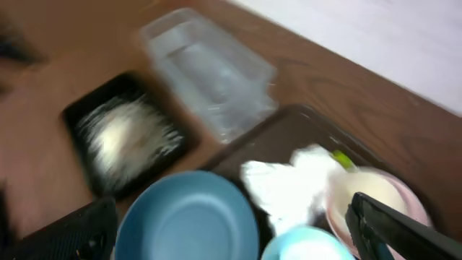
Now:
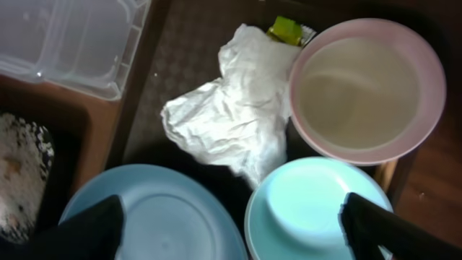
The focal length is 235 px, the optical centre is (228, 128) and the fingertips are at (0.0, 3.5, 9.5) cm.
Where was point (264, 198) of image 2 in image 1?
[277, 253]
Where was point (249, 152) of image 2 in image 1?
[286, 215]
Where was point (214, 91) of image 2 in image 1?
[282, 169]
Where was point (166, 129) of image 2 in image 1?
[241, 174]
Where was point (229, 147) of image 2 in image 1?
[276, 205]
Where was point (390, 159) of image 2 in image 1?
out of view
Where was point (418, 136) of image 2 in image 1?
out of view
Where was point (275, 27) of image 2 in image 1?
[335, 154]
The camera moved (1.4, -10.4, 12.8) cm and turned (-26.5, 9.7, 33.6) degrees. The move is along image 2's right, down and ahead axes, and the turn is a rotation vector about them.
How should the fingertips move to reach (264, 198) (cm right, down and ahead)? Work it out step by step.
Match in image 1: (277, 253)
Lens distortion: small
Without the rotation = (277, 253) rotated by (26.5, -9.7, -33.6) degrees = (259, 108)
Shift in y = 108 - 198 = -90 px
Pixels from centre = 108 - 128 = -20 px
Depth = (focal length * move down - pixels from centre * move ahead) / shift = (235 * (-10.4) - (-20) * 12.8) / (-90) = (-2444 - (-256)) / (-90) = -2188 / (-90) = 24.3 cm
Right of the camera = (x - centre x) * depth / focal length = (264 - 228) * 24.3 / 235 = 3.7 cm
Down from the camera = (y - centre y) * depth / focal length = (198 - 128) * 24.3 / 235 = 7.2 cm
Offset = (right, down, depth) - fingertips = (3.7, 7.2, 24.3) - (0.0, 3.5, 9.5) = (3.7, 3.7, 14.8) cm
Is that point where the fingertips would close? no
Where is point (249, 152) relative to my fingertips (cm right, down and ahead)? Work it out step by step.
Match in image 1: (286, 215)
Lens distortion: small
Without the rotation = (286, 215) rotated by (26.5, -9.7, -33.6) degrees = (251, 75)
Shift in y = 75 - 152 = -77 px
Pixels from centre = 75 - 128 = -53 px
Depth = (focal length * move down - pixels from centre * move ahead) / shift = (235 * (-10.4) - (-53) * 12.8) / (-77) = (-2444 - (-678.4)) / (-77) = -1765.6 / (-77) = 22.9 cm
Right of the camera = (x - centre x) * depth / focal length = (249 - 228) * 22.9 / 235 = 2.0 cm
Down from the camera = (y - centre y) * depth / focal length = (152 - 128) * 22.9 / 235 = 2.3 cm
Offset = (right, down, depth) - fingertips = (2.0, 2.3, 22.9) - (0.0, 3.5, 9.5) = (2.0, -1.2, 13.4) cm
Is that point where the fingertips would close? no
